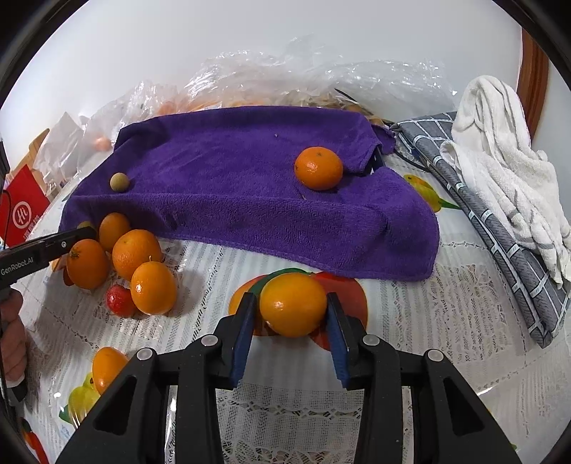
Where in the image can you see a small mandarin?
(318,168)

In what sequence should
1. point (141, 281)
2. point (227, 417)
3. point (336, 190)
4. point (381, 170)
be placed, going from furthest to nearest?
1. point (336, 190)
2. point (381, 170)
3. point (141, 281)
4. point (227, 417)

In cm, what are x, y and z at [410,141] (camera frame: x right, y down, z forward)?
(15.5, -13.1, 23.1)

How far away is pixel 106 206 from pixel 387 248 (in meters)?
0.231

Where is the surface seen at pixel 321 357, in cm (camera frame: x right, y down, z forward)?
(1.7, 6.1, 10.6)

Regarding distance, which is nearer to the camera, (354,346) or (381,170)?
(354,346)

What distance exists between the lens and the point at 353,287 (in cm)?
13.2

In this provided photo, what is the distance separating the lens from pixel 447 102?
0.725 feet

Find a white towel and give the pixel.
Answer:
[499, 157]

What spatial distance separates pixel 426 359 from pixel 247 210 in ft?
0.399

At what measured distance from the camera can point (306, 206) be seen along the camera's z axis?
4.98 inches

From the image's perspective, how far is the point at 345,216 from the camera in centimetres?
12.3

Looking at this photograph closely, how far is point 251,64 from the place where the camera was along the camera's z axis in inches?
10.47

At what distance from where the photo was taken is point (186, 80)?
29.4 cm

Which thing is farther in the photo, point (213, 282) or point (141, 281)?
point (213, 282)

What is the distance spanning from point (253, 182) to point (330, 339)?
5.96 inches

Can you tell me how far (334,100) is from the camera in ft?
0.899

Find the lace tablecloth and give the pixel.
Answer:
(445, 321)

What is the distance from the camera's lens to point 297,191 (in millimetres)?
182

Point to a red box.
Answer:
[23, 210]

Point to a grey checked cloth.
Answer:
(499, 249)

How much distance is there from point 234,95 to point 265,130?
10.4cm
